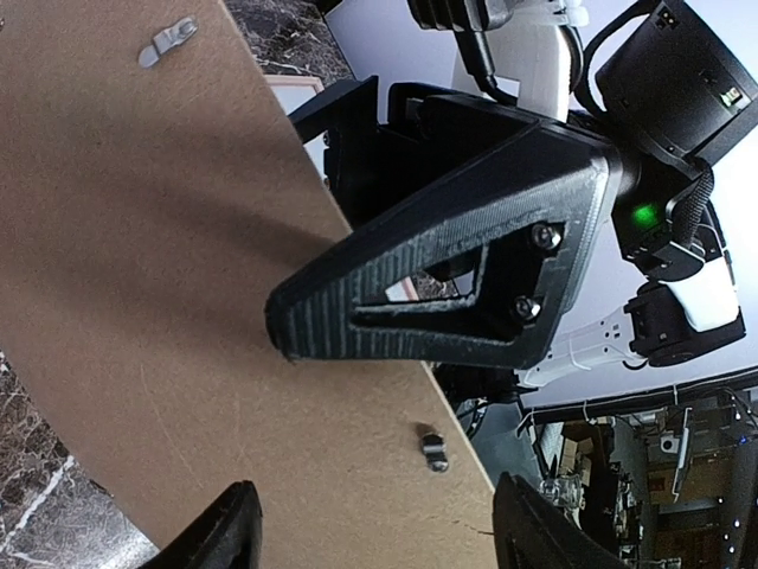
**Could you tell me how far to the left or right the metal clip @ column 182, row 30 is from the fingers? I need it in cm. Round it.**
Maybe 6 cm left.

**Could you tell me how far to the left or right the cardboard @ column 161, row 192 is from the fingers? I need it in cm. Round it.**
Maybe 7 cm left.

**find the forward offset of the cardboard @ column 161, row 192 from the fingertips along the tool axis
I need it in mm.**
Around 63 mm forward.

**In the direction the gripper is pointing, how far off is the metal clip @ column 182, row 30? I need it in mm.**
Approx. 63 mm.

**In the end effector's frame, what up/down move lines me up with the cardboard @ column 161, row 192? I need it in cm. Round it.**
It's 7 cm up in the gripper's frame.

